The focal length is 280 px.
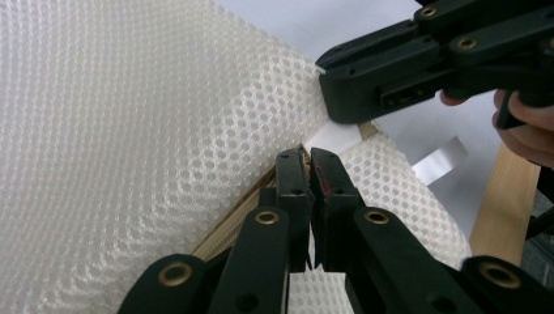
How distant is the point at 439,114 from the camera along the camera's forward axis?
0.785 ft

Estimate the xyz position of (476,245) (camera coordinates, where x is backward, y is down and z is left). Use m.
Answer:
(-0.204, 0.064, -0.144)

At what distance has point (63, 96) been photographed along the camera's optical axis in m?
0.151

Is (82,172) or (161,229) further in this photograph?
(82,172)

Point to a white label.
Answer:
(336, 138)

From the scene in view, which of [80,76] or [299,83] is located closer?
[299,83]

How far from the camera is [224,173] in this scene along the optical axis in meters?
0.123

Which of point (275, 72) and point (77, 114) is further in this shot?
point (77, 114)

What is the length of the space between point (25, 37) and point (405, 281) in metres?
0.210

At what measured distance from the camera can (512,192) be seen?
240 millimetres

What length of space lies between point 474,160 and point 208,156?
0.720 ft

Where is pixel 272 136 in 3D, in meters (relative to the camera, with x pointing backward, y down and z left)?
(-0.125, -0.009, 0.002)

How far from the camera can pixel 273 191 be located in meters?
0.092

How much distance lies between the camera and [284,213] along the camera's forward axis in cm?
7.1

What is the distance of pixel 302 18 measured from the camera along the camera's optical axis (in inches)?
9.22

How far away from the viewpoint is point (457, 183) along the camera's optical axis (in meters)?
0.214

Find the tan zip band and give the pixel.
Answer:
(226, 226)

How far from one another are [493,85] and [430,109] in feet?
0.492

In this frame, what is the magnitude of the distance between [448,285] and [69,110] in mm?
179
